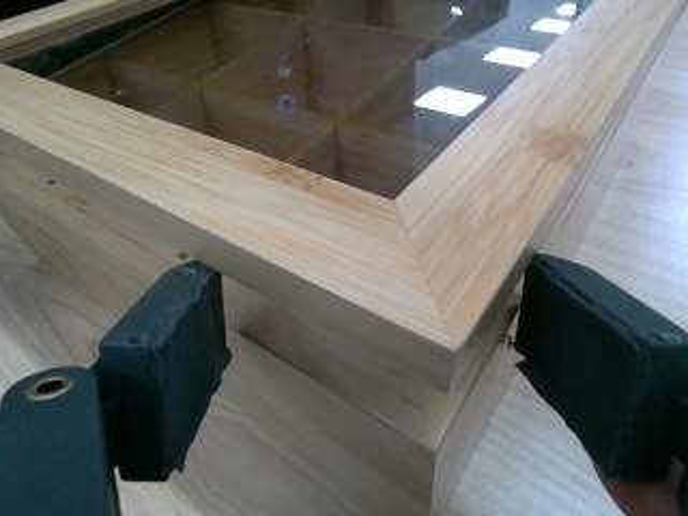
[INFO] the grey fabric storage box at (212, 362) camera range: Not found
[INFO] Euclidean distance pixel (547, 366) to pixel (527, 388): 0.091 m
